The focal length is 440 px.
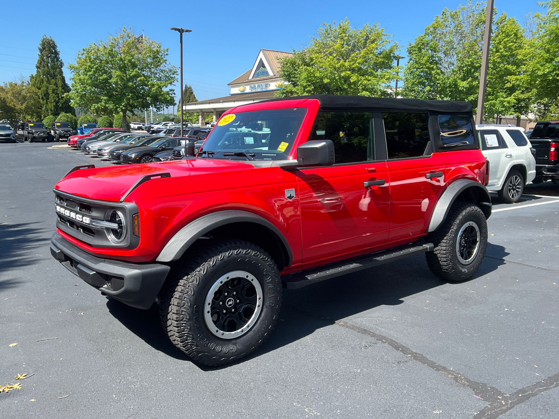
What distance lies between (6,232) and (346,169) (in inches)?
251

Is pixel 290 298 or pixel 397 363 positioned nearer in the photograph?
pixel 397 363

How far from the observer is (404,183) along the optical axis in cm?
439

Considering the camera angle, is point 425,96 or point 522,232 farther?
point 425,96

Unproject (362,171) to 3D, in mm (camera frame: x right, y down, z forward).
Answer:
(769, -354, 4074)

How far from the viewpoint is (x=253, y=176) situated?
3408 millimetres

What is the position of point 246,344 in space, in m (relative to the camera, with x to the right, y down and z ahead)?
(-0.25, 1.02, 3.34)

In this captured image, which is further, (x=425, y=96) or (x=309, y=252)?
(x=425, y=96)

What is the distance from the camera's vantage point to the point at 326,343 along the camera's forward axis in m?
3.63

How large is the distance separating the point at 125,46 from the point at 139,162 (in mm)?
24002

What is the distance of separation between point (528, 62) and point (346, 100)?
17166mm

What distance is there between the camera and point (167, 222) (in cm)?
297

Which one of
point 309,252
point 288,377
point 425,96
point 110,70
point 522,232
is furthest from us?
point 110,70

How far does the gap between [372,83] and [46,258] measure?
74.6 ft

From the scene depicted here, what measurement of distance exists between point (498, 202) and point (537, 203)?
0.93 m

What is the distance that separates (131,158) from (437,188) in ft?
52.7

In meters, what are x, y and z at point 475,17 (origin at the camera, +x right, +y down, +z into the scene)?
(10.81, -10.60, 24.25)

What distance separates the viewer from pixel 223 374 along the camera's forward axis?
3.21m

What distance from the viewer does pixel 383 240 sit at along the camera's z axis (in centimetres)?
437

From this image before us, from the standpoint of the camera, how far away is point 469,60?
74.8ft

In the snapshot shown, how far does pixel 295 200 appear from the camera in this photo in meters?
3.58

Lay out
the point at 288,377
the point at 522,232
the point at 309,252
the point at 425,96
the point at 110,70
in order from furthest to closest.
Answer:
the point at 110,70, the point at 425,96, the point at 522,232, the point at 309,252, the point at 288,377

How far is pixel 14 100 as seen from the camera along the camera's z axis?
62.1 m
